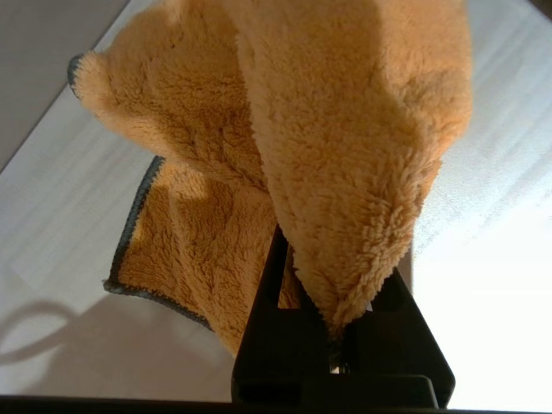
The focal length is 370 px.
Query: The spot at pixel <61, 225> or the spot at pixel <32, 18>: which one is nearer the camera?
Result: The spot at pixel <32, 18>, it seems.
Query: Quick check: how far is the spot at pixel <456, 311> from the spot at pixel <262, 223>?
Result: The distance is about 0.096 m.
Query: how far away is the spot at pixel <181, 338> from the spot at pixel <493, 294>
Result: 0.146 m
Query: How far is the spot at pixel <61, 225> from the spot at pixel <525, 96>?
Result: 0.218 m or so.
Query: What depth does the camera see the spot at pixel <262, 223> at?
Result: The camera is 0.152 m from the spot at pixel <262, 223>.
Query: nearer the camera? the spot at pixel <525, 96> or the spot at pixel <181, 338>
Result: The spot at pixel <525, 96> is in front.
